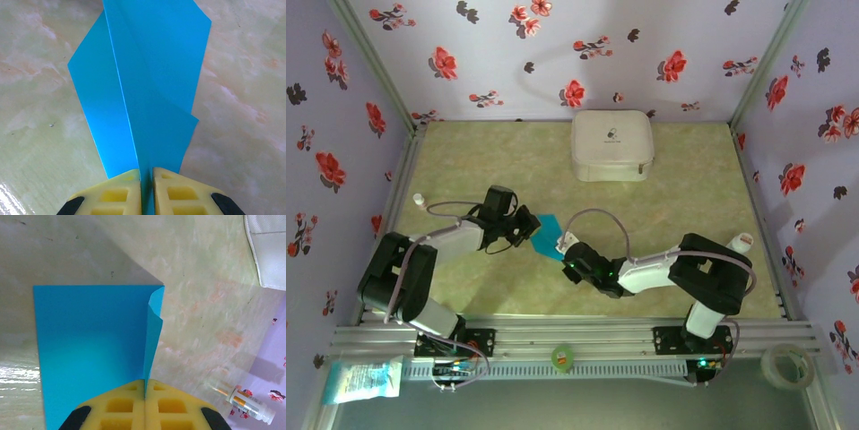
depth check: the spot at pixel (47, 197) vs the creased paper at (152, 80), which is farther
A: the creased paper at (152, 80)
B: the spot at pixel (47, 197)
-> A
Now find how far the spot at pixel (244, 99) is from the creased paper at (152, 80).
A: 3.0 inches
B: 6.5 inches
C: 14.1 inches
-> A
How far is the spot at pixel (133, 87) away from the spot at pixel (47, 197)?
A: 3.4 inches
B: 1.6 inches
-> A
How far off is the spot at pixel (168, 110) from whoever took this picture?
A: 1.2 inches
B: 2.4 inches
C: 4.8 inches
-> C
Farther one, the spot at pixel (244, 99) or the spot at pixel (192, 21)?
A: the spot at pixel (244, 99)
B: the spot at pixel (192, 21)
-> B
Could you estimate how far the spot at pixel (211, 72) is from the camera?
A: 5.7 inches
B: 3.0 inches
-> A
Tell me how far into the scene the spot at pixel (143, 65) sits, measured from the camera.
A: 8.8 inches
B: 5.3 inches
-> B
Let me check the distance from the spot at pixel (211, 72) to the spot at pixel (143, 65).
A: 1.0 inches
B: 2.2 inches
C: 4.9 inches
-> B
